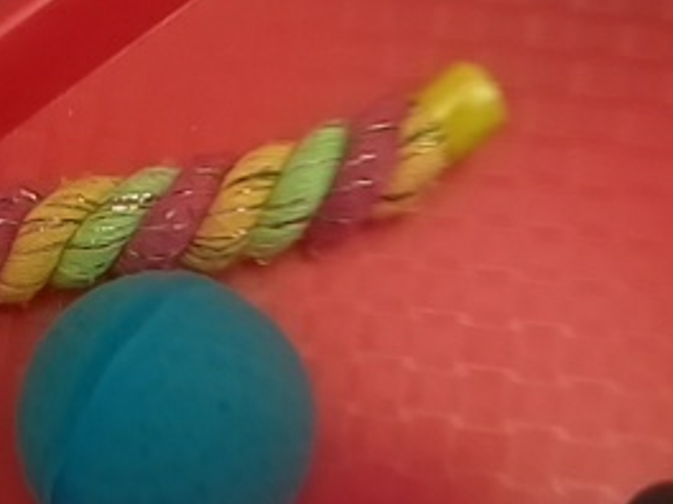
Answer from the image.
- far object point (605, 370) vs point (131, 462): point (605, 370)
